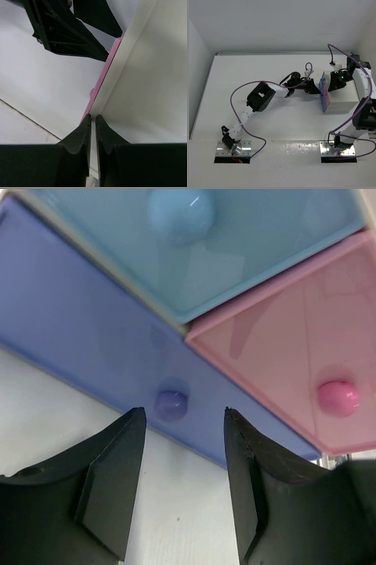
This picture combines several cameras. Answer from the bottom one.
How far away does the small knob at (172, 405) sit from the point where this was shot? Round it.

I'd estimate 17 centimetres.

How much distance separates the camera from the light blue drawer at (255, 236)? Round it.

The camera is 10 centimetres from the light blue drawer at (255, 236).

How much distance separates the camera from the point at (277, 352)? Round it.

The point at (277, 352) sits about 13 centimetres away.

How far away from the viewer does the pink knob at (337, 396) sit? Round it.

Maybe 14 centimetres.

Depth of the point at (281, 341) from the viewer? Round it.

Close to 13 centimetres.

